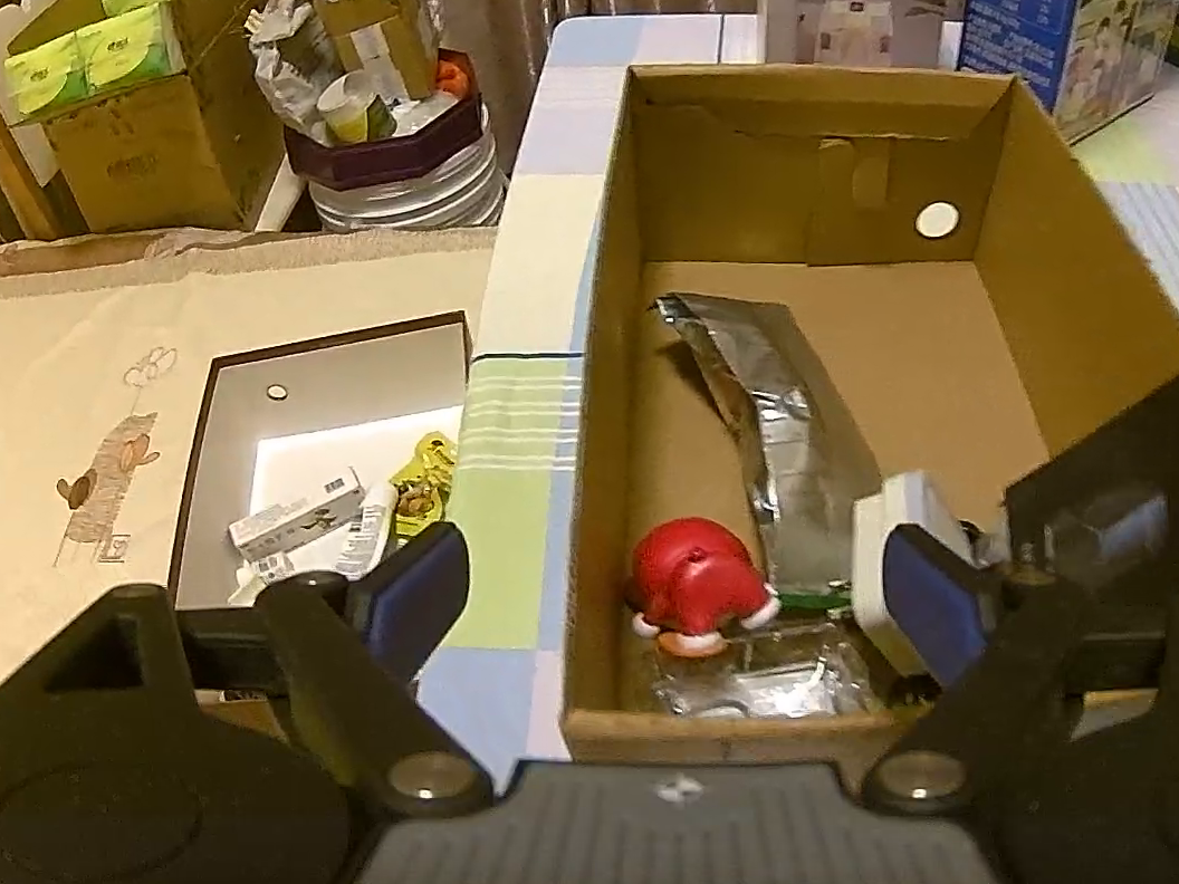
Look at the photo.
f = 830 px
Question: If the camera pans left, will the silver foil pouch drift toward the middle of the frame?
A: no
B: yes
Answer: A

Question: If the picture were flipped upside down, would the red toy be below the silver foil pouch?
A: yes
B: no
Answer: B

